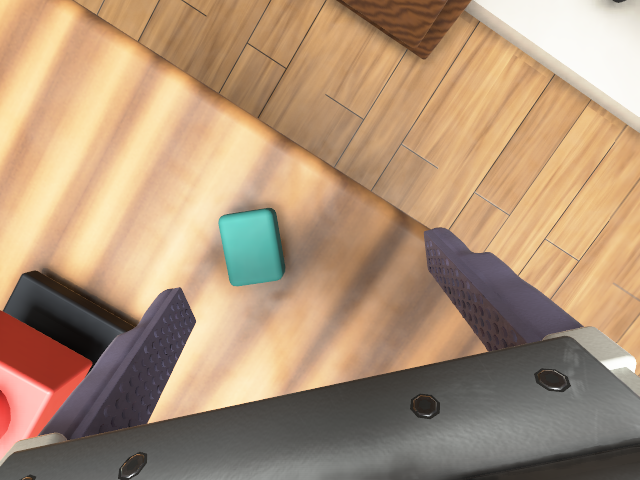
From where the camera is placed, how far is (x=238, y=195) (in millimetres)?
193

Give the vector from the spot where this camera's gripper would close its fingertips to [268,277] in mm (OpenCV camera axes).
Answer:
(-21, 3, 27)

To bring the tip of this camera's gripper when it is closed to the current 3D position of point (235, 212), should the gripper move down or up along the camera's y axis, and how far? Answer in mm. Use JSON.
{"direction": "up", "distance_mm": 33}

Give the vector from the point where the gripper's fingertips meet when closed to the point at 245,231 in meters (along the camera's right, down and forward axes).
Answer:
(-0.033, -0.022, 0.024)

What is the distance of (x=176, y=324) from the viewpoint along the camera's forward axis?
0.14 meters

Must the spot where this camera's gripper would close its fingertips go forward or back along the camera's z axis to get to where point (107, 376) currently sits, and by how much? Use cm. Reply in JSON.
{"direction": "back", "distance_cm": 5.1}

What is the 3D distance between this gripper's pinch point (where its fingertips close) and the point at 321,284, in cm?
5.0

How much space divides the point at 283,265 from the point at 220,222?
0.136 feet

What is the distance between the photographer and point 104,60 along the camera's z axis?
7.21 inches

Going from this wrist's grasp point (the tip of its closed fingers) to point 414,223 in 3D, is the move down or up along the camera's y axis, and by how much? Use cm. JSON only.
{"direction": "up", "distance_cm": 2.7}

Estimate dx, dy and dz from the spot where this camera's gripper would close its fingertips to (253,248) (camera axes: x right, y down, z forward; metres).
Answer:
(-0.029, -0.013, 0.025)

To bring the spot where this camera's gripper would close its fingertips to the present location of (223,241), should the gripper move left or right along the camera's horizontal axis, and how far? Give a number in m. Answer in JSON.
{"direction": "left", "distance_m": 0.045}

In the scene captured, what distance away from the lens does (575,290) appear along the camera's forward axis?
102.1 cm

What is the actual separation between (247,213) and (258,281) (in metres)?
0.04

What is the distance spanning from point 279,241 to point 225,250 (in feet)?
0.10

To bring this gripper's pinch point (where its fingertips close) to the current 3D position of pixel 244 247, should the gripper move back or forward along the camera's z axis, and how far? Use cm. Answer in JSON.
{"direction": "forward", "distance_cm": 2.5}

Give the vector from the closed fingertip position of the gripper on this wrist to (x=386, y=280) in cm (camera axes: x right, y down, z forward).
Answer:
(4.7, 0.7, 4.8)

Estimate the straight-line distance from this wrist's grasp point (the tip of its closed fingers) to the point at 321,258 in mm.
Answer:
47

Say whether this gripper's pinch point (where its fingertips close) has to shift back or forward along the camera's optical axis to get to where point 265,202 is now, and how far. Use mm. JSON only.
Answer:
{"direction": "forward", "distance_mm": 42}

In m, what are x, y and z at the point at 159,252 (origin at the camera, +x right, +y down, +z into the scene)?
(-0.095, 0.007, 0.197)
